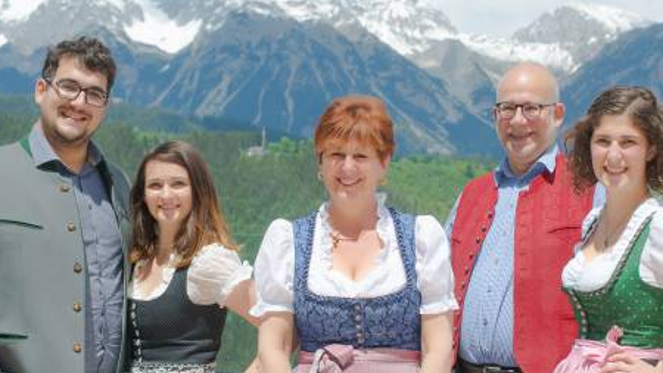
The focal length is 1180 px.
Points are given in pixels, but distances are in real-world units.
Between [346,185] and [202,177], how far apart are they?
55cm

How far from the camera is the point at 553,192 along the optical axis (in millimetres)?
2586

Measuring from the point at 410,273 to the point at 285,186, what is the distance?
14780 millimetres

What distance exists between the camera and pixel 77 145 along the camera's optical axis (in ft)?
8.46

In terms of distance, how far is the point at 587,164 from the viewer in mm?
2331

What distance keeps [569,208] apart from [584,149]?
25 centimetres

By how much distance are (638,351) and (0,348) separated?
125 centimetres

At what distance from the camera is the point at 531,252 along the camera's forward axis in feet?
8.31

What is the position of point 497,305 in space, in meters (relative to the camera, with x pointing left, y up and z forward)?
(-0.36, -0.26, 2.53)

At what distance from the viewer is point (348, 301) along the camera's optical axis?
6.73 ft

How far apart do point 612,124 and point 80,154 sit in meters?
1.15

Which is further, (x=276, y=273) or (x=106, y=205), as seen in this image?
(x=106, y=205)

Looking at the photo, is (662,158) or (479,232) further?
(479,232)

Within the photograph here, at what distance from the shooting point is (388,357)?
6.78ft

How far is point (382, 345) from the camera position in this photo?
2074 millimetres

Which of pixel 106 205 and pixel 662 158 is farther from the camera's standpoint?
pixel 106 205

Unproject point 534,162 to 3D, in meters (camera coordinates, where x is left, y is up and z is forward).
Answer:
(-0.46, 0.05, 2.66)

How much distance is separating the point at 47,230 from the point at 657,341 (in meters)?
1.24

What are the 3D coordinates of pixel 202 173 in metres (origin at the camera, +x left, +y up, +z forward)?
(0.28, 0.03, 2.56)

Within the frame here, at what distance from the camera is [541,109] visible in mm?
2635

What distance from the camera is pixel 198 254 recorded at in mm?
2496
